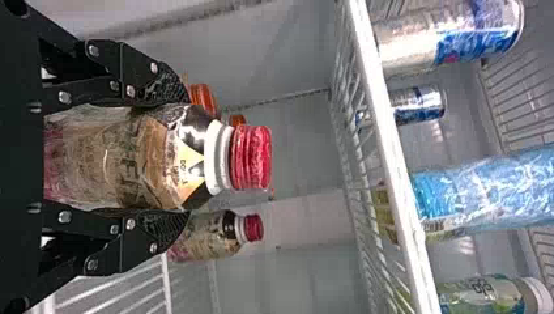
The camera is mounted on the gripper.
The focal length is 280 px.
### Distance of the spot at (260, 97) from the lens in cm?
52.6

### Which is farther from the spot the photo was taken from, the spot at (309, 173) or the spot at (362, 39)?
spot at (309, 173)

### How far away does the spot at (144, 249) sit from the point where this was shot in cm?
14.0

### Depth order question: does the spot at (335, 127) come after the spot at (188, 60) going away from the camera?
yes

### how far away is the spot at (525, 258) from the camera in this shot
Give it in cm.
48.6

